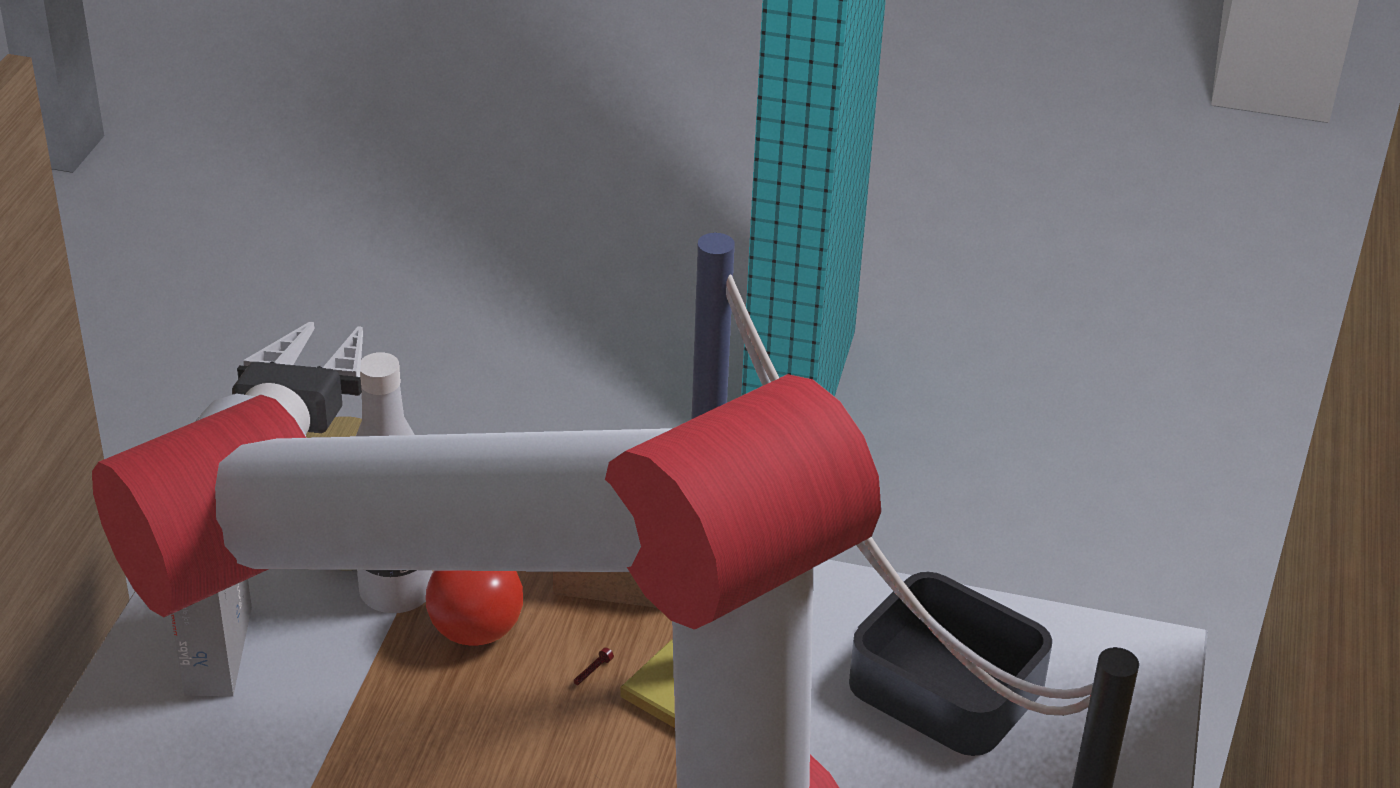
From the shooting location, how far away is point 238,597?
5.702 ft

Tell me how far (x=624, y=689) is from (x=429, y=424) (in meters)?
1.597

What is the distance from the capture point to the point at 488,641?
5.747 ft

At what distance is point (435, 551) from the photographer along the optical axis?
1293mm

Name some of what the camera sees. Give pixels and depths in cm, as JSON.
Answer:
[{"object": "tray", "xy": [933, 677], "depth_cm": 175.8}]

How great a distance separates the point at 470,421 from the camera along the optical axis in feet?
10.767

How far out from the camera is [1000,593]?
6.031 feet

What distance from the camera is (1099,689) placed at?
1.465m

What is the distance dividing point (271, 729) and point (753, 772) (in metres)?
0.538

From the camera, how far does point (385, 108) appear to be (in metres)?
3.944

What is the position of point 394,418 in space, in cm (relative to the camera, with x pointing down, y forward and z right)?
(1.9, 169.5, -23.2)

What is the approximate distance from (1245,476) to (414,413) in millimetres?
1215

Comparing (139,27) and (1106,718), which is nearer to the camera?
(1106,718)

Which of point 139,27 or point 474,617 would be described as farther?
point 139,27

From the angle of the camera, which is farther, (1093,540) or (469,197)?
(469,197)

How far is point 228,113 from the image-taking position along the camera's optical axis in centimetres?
391.6

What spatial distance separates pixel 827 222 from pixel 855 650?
4.168 ft

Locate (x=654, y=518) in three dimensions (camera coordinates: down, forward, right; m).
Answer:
(0.067, 1.198, -0.024)
